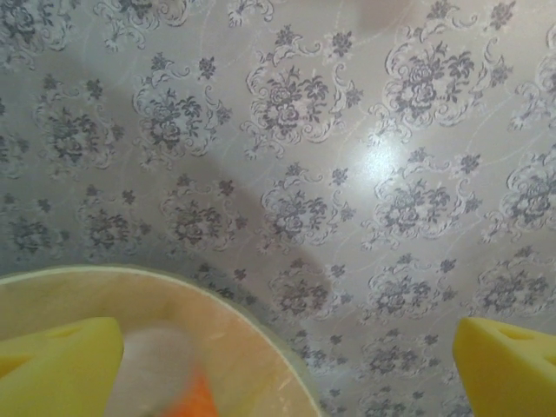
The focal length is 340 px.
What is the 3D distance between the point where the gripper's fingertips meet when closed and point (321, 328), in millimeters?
249

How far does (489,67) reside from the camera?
0.198m

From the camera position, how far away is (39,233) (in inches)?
12.57

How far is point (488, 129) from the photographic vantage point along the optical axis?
21.5 centimetres

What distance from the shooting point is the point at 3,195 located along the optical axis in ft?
0.993

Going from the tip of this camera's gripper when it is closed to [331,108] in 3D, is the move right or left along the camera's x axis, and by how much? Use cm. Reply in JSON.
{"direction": "right", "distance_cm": 3.1}

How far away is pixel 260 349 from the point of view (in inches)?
9.52

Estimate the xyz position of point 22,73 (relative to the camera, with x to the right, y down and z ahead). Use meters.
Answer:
(-0.187, -0.098, 0.243)

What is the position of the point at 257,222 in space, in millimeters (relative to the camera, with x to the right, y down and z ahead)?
(-20, 11, 277)

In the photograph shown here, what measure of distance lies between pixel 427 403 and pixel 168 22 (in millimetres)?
423

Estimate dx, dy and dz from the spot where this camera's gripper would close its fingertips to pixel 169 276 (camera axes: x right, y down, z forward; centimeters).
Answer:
(-7.8, 1.1, 13.8)

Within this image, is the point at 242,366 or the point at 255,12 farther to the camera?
the point at 242,366

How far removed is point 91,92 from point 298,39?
0.499 ft

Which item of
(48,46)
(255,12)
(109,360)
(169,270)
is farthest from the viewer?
(169,270)

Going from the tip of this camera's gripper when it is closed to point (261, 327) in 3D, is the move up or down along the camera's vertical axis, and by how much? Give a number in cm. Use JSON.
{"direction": "down", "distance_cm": 5.3}

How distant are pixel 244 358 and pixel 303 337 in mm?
103

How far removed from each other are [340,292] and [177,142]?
0.184m

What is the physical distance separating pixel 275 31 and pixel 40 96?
18.3 cm

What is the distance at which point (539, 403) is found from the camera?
6.3 cm

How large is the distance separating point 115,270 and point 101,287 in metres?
0.015

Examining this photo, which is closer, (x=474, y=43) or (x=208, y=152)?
(x=474, y=43)

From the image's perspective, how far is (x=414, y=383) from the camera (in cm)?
34.6

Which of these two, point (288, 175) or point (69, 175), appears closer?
point (288, 175)

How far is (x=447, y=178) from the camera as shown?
235 millimetres

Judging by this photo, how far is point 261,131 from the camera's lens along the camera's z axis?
0.238 meters

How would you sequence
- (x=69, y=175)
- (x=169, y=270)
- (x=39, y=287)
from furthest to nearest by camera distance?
(x=169, y=270)
(x=69, y=175)
(x=39, y=287)

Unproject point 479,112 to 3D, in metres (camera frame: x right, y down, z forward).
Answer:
(0.123, -0.060, 0.211)
